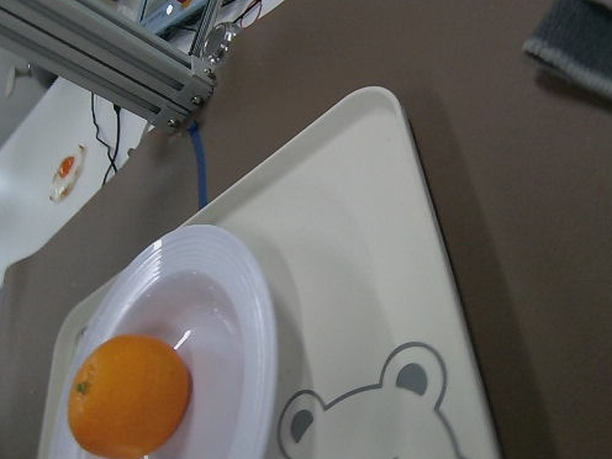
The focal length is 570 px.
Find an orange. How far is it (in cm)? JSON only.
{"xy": [130, 391], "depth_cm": 33.7}
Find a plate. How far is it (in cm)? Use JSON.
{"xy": [193, 293], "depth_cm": 39.4}
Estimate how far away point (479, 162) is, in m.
0.273
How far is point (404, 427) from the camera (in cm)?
25.4
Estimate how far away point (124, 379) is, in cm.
33.9
